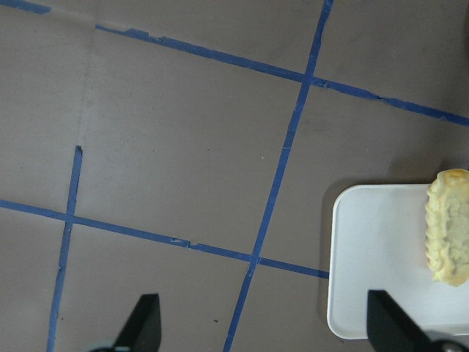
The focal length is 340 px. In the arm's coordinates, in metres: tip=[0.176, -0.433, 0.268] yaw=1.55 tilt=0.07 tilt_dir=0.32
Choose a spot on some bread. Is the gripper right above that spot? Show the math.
Bread: pixel (447, 208)
Spot straight below the gripper: (240, 184)
Gap right in the picture ≈ 0.240 m
Gap up in the picture ≈ -0.027 m
Picture right, in the arm's axes = (cos(yaw), sin(yaw)) = (cos(1.55), sin(1.55)) = (0.021, 1.000)
Picture up, in the arm's axes = (-sin(yaw), cos(yaw)) = (-1.000, 0.021)
Move = gap right × picture right + gap up × picture up = 0.240 × (0.021, 1.000) + (-0.027) × (-1.000, 0.021) = (0.032, 0.239) m
Goal = tip + move = (0.176, -0.433) + (0.032, 0.239) = (0.208, -0.194) m
Distance to move = √(0.032² + 0.239²) = 0.241 m
Lined up (within 0.02 m)? 0.241 ≥ 0.02, so no
